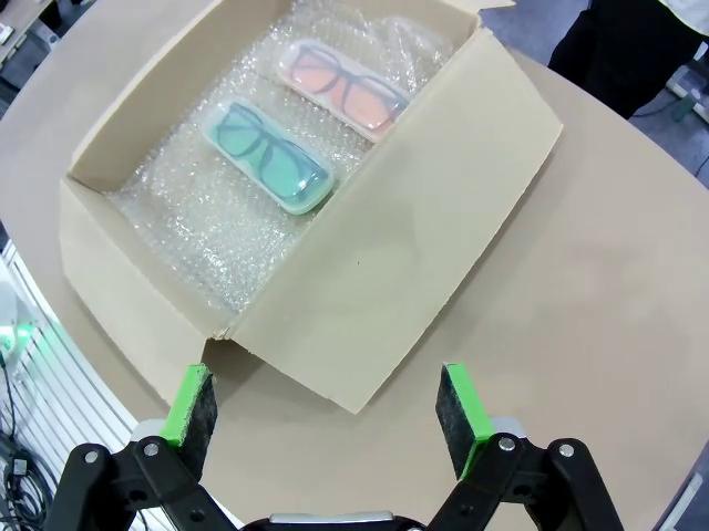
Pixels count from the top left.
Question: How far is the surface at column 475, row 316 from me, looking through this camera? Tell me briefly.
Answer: Somewhere near 34.8 centimetres.

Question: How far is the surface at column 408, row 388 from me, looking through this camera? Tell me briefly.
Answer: Somewhere near 34.4 centimetres.

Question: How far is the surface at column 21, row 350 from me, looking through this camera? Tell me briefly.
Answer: Somewhere near 48.6 centimetres.

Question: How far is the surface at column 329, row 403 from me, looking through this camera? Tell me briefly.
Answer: Somewhere near 35.1 centimetres.

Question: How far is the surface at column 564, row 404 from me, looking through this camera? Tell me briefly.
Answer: Somewhere near 32.1 centimetres.

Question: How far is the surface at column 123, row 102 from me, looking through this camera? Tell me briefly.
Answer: Somewhere near 33.4 centimetres.

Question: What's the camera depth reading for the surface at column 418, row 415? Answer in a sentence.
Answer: I'd estimate 33.9 centimetres.

